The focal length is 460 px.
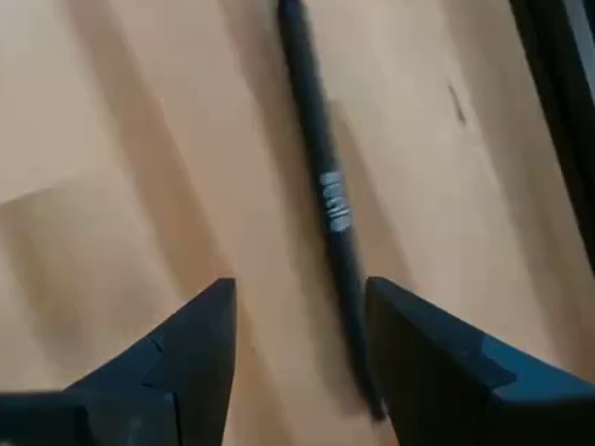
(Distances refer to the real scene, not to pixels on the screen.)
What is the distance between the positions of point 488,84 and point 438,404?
0.427ft

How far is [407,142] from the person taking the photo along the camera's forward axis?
16.1 cm

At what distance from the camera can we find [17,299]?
0.134 m

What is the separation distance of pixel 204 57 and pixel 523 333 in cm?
15.0

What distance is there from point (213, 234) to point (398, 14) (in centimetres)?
9.8

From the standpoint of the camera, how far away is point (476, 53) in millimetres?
166

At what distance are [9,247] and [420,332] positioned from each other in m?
0.122

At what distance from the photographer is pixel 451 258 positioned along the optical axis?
0.547 feet

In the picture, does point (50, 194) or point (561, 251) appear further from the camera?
point (561, 251)

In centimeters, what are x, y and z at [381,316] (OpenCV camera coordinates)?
(1.7, 1.9, 9.5)

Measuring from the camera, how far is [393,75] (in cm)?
15.9

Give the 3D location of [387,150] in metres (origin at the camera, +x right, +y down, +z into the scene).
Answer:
(0.031, -0.025, 0.160)

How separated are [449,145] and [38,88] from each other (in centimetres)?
13.7

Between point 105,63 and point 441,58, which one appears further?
point 441,58

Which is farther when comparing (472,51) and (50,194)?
(472,51)

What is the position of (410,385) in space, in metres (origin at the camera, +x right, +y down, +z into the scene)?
(0.020, 0.029, 0.084)

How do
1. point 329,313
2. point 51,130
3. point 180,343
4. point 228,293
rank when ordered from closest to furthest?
point 180,343
point 228,293
point 51,130
point 329,313

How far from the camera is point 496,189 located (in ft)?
0.556

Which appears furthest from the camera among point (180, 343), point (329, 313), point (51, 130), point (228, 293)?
point (329, 313)

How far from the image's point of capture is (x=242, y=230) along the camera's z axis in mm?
149

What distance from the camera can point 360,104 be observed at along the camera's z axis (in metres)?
0.157

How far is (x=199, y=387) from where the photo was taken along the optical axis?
67mm

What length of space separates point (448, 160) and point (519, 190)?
0.098 ft
